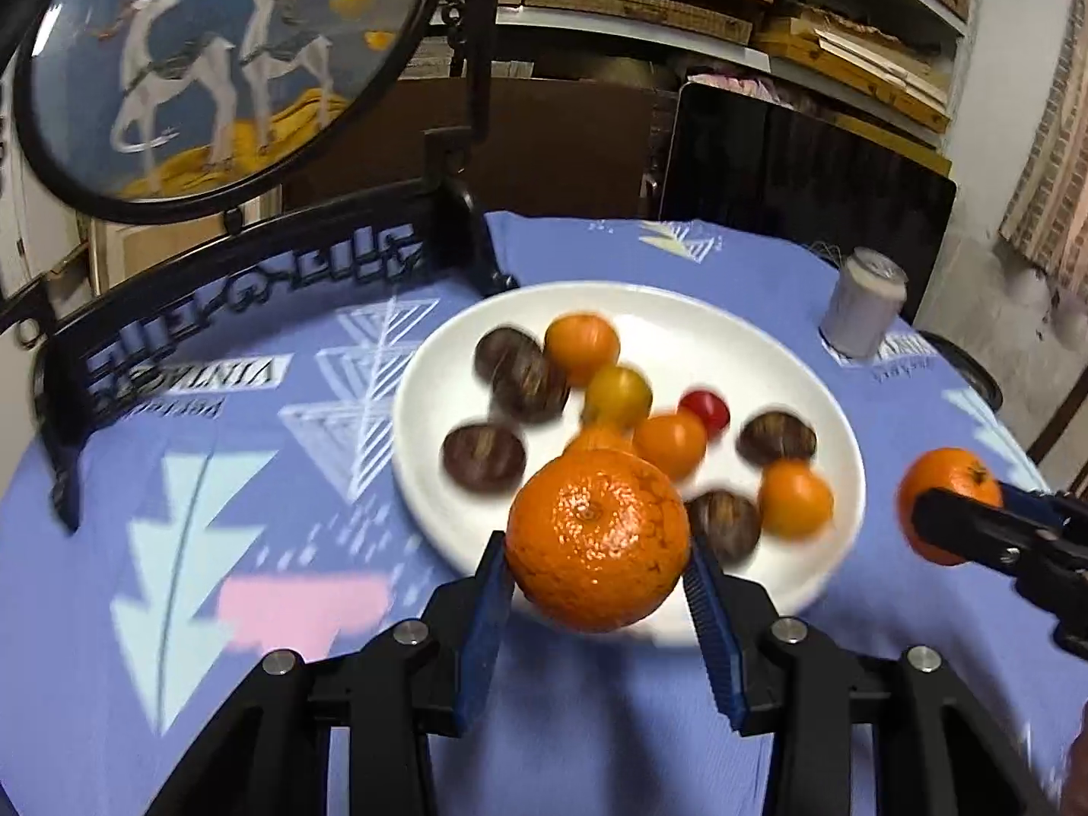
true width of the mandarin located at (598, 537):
46 mm.
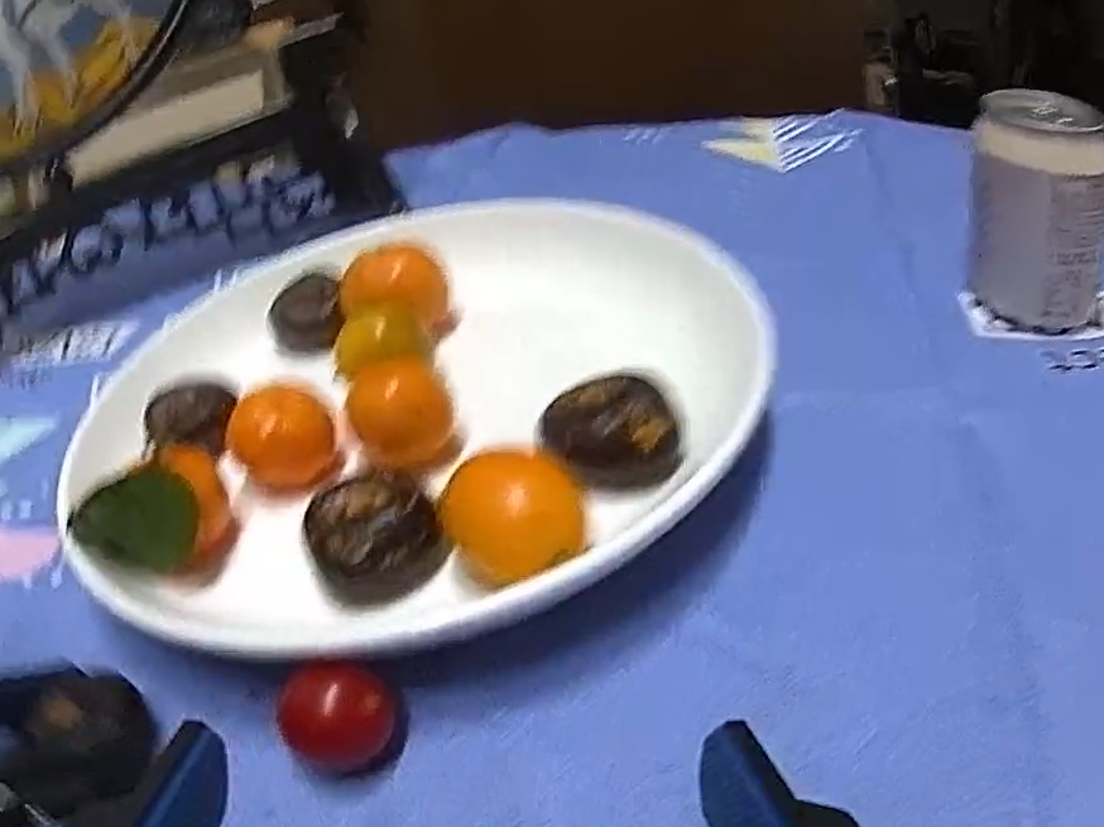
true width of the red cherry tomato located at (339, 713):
30 mm.
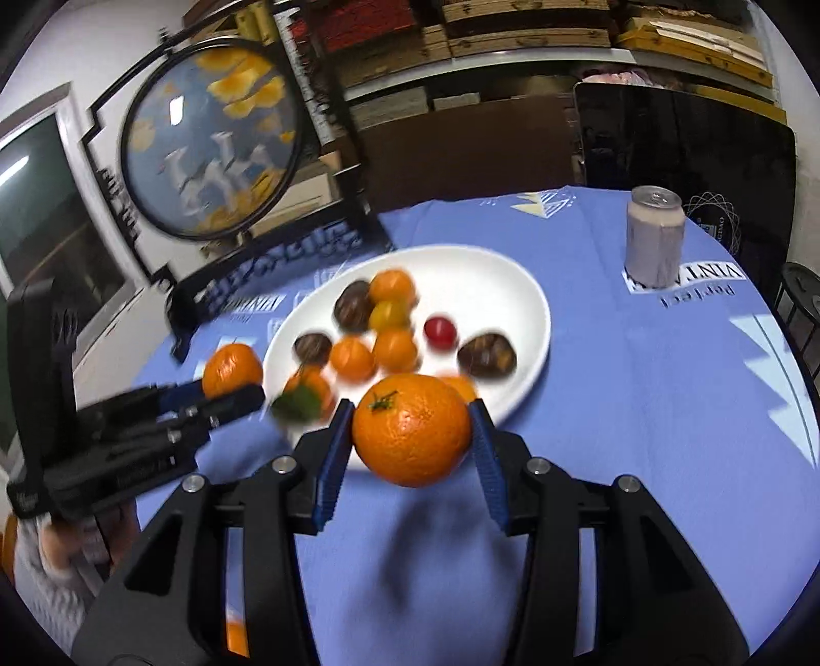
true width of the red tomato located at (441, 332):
26 mm.
